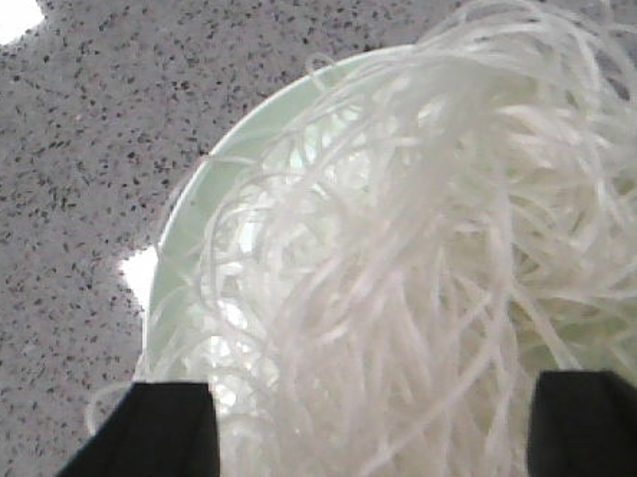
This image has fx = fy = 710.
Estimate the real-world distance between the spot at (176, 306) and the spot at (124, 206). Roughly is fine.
5 centimetres.
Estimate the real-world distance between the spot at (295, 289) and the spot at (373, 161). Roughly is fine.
4 centimetres.
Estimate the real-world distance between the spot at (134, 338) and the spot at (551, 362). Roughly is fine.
14 centimetres.
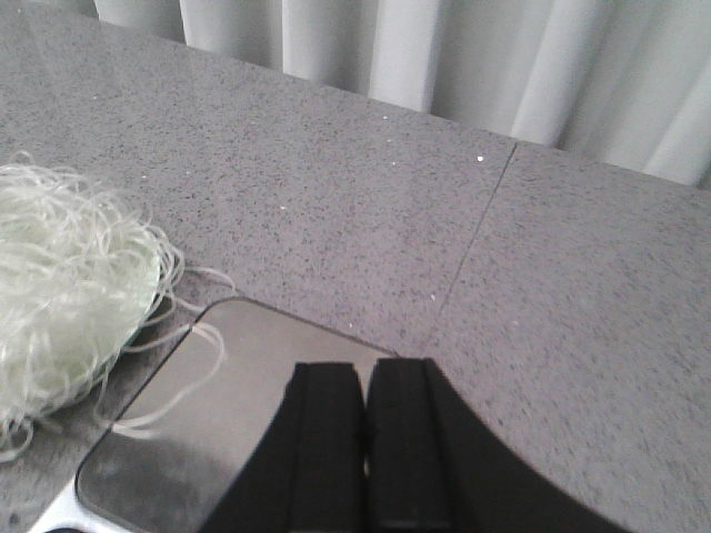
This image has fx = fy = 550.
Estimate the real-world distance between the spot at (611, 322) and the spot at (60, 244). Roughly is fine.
38 centimetres.
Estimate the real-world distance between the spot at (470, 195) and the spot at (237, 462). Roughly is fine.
31 centimetres.
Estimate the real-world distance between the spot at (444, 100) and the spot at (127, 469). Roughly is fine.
47 centimetres.
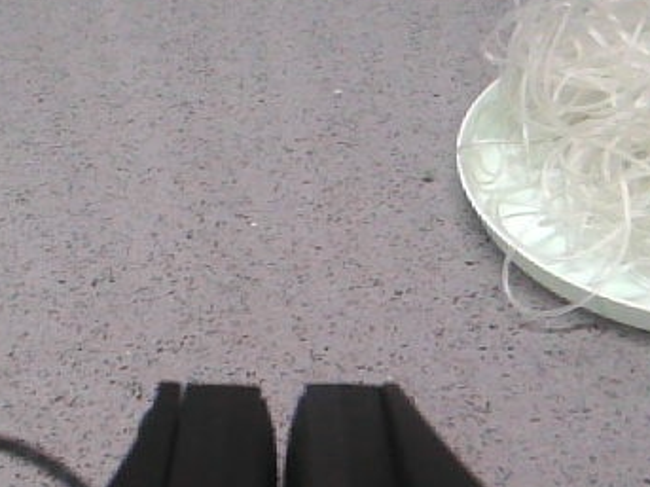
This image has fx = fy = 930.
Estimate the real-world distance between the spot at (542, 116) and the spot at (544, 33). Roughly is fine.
3 centimetres.
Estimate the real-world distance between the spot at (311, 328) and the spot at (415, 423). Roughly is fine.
24 centimetres.
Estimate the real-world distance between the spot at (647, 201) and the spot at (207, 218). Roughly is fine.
18 centimetres.
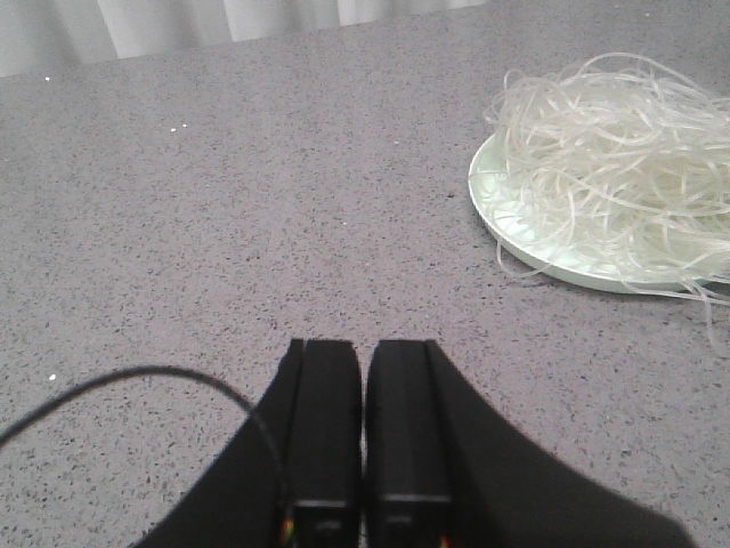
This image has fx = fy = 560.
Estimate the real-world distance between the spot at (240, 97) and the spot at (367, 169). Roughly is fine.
19 centimetres.
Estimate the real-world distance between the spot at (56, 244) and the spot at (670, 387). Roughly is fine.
40 centimetres.
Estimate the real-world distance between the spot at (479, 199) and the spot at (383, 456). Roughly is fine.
30 centimetres.
